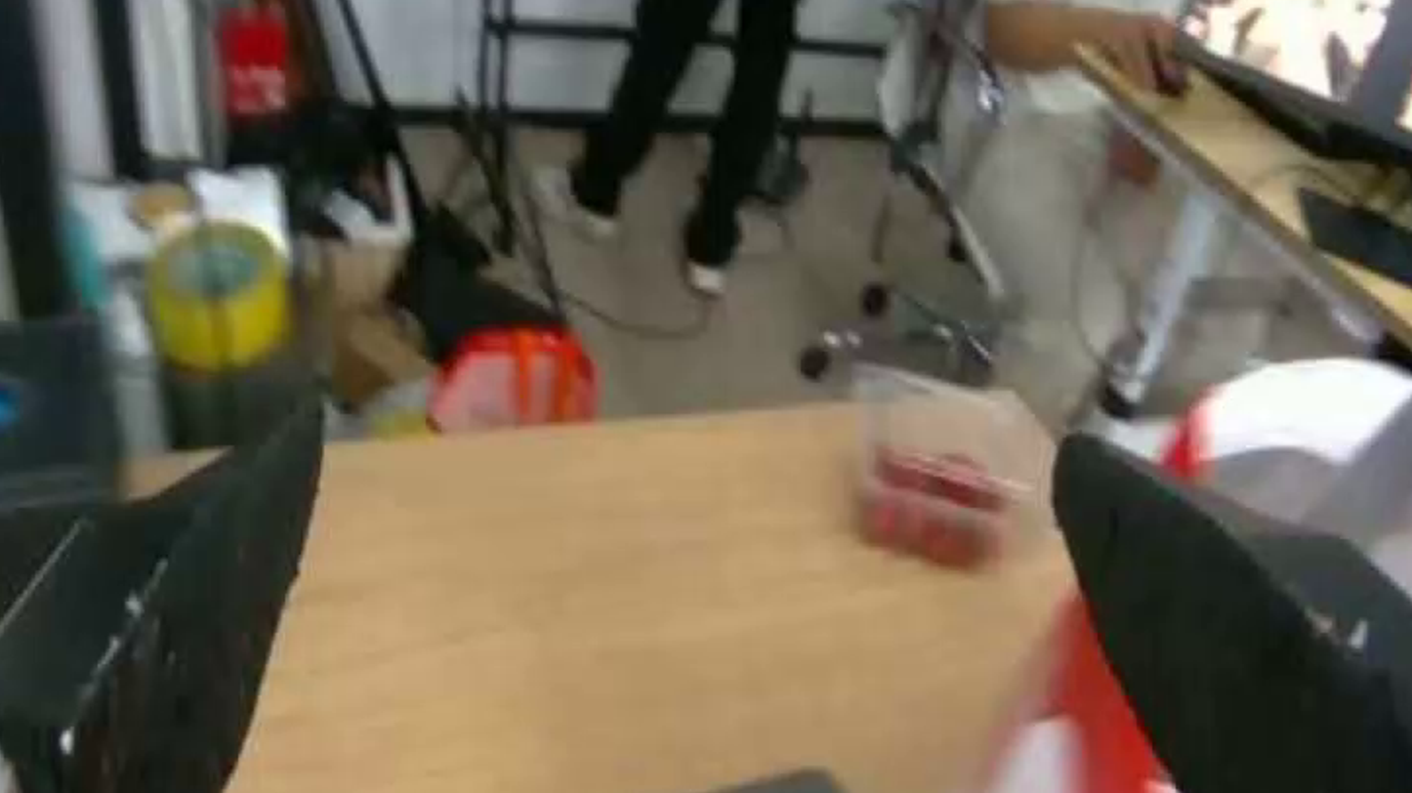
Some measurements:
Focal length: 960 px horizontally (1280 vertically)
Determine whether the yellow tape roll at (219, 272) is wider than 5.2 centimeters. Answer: Yep.
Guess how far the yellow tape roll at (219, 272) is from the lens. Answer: 91.6 centimeters.
